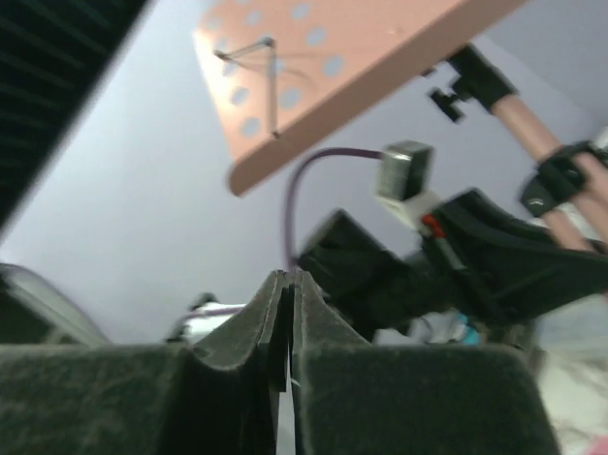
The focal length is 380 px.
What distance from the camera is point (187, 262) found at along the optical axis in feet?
2.561

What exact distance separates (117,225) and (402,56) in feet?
2.321

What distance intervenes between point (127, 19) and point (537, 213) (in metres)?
2.745

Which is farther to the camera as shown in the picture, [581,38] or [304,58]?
[581,38]

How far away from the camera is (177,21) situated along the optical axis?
2.422 feet

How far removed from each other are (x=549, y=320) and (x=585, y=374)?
7.3 cm

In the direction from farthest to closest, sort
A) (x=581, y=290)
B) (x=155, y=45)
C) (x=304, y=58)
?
(x=155, y=45)
(x=304, y=58)
(x=581, y=290)

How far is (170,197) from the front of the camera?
30.25 inches

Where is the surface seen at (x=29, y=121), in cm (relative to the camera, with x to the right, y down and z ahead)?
(-159.9, -61.9, 221.0)

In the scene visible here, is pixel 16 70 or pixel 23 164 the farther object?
pixel 23 164

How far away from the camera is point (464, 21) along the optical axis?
221 mm

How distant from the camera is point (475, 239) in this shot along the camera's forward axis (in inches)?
10.42

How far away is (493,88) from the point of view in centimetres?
25.5

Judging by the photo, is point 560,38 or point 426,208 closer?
point 426,208

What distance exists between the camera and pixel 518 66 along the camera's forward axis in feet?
2.545

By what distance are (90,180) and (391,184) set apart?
69.4 centimetres

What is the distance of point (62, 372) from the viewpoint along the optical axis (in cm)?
3.2

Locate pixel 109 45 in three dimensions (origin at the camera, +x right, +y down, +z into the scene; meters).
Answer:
(-1.204, -1.129, 2.341)

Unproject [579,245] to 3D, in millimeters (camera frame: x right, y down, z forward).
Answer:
(183, 12, 247)

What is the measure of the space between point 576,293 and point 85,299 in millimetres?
850

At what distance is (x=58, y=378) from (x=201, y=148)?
0.767 m

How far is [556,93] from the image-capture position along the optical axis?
77.1 centimetres

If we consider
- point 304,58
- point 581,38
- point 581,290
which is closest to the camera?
point 581,290
